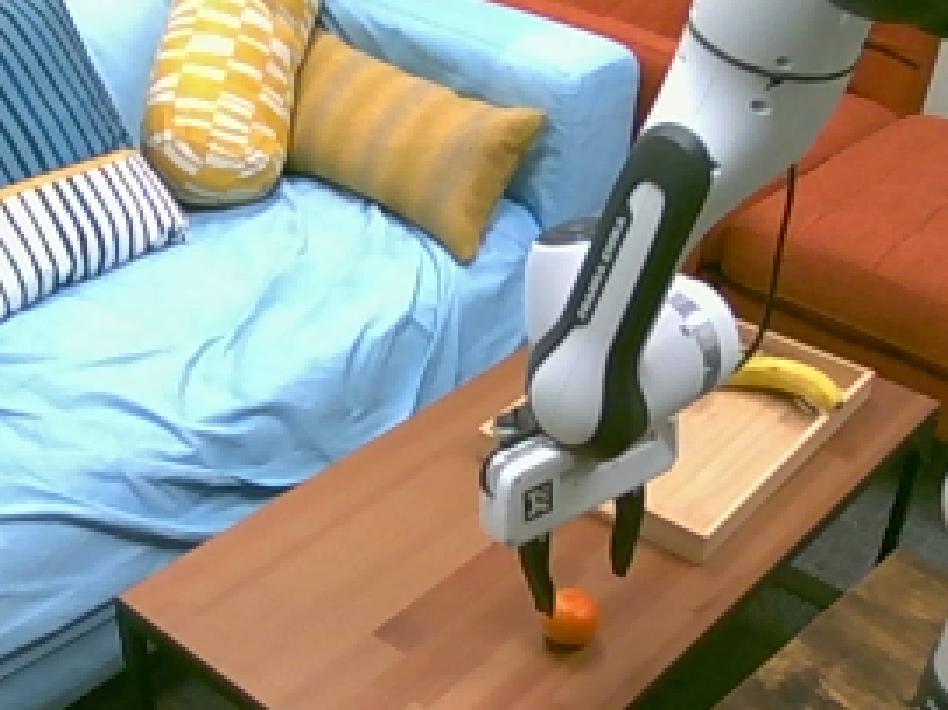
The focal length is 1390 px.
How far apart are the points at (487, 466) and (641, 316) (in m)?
0.24
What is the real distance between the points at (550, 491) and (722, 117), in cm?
38.2
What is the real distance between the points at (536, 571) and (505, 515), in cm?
9.2
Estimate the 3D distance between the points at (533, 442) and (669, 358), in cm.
17.4
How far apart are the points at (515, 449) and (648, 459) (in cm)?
14.7
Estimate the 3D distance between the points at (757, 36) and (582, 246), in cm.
25.3
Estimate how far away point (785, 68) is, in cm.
84.6
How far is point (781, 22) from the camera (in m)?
0.83
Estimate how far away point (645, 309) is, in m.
0.93
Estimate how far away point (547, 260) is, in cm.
107.2
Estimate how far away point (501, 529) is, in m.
1.14
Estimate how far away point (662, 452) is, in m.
1.22
